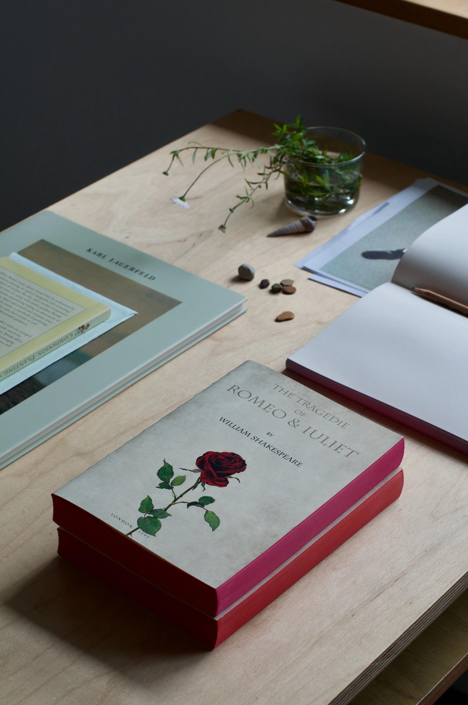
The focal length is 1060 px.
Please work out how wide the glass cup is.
7.7 cm.
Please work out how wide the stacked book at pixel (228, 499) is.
15.5 cm.
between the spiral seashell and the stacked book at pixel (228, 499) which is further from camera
The spiral seashell.
